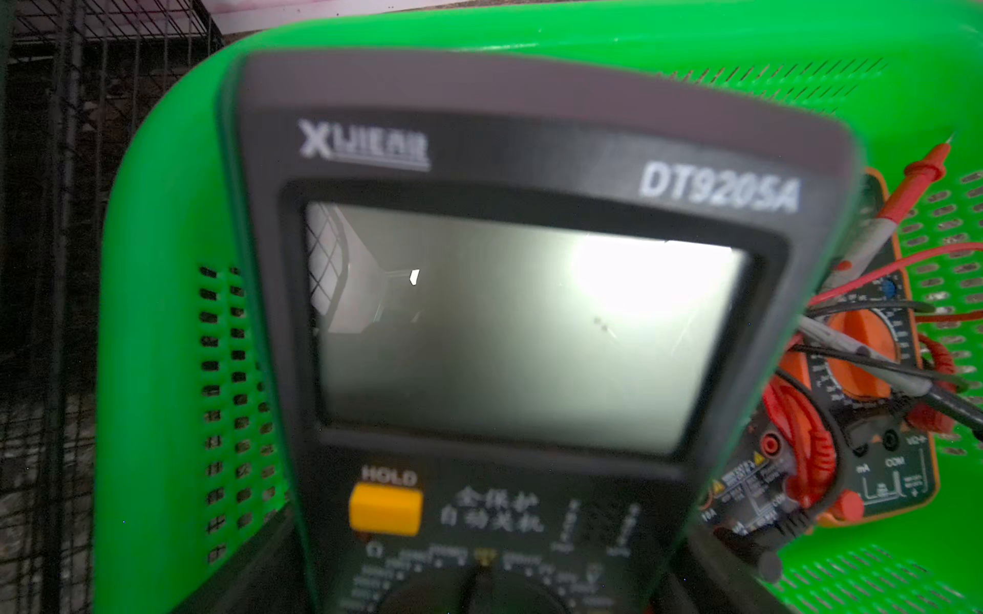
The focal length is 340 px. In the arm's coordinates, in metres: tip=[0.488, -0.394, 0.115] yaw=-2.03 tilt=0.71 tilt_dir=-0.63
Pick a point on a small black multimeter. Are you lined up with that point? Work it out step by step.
Small black multimeter: pixel (537, 244)
Going straight down, the gripper lands at: (480, 500)
Gap right in the image ≈ -0.002 m
Gap up in the image ≈ 0.046 m
Image right, in the arm's axes = (cos(yaw), sin(yaw)) = (cos(-2.03), sin(-2.03)) = (-0.443, -0.896)
Image up, in the arm's axes = (-sin(yaw), cos(yaw)) = (0.896, -0.443)
Move = gap right × image right + gap up × image up = -0.002 × (-0.443, -0.896) + 0.046 × (0.896, -0.443) = (0.042, -0.019) m
New position = tip + move = (0.488, -0.394) + (0.042, -0.019) = (0.530, -0.413) m
Distance to move = √(0.042² + (-0.019)²) = 0.046 m
Lined up (within 0.02 m)? 0.046 ≥ 0.02, so no
